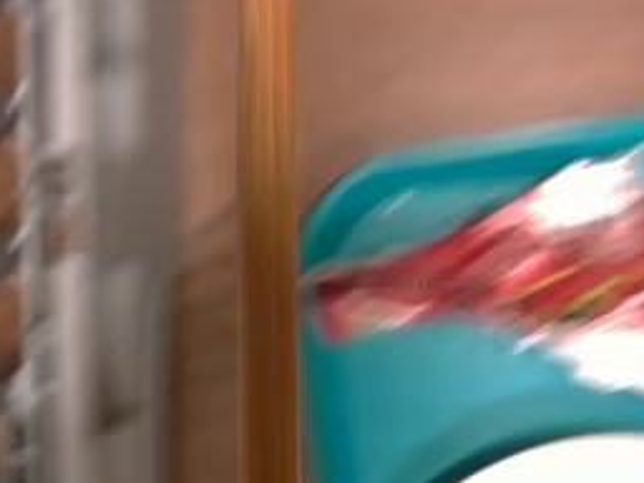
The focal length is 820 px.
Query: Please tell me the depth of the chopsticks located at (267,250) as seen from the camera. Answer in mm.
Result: I'd say 104 mm.
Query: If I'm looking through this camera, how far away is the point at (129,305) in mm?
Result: 291 mm.
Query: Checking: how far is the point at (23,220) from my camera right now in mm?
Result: The depth is 320 mm.
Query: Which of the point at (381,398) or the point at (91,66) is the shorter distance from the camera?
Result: Should be the point at (91,66).
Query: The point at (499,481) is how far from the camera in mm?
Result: Maybe 301 mm.
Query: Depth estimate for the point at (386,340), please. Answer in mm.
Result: Around 319 mm.
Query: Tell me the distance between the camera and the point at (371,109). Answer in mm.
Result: It's 322 mm away.
